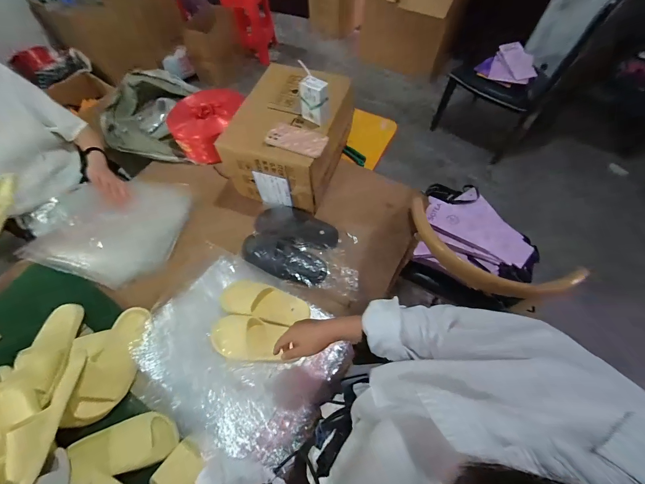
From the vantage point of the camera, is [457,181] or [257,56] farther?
[257,56]

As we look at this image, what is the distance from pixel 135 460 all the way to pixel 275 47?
233.5 cm

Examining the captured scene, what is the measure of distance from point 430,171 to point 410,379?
1.608m

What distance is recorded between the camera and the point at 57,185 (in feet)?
3.330

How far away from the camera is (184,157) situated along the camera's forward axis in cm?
100.2

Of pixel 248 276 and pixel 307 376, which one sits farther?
pixel 248 276

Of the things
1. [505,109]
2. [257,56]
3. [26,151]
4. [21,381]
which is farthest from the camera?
[257,56]

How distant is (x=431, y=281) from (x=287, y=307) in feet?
1.946

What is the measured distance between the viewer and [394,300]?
50.4 cm

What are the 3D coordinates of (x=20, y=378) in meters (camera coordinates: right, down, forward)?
(-0.656, 0.296, 0.623)

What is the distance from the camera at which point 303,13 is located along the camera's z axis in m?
2.273

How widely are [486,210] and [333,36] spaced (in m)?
1.905

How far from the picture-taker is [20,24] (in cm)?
160.2

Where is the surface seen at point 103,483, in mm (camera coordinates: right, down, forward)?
(-419, 461, 548)

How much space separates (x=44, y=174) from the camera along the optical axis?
0.978 m

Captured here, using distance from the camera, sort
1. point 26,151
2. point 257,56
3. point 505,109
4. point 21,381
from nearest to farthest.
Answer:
point 21,381
point 26,151
point 505,109
point 257,56

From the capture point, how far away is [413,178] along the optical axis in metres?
1.795

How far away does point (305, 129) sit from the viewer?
762 millimetres

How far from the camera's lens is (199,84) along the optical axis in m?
2.004

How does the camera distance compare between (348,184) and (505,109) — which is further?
(505,109)

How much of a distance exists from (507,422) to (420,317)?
0.803 feet

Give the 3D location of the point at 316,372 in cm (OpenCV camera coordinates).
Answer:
(-1.6, 32.0, 70.2)

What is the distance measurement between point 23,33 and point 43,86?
1.143ft
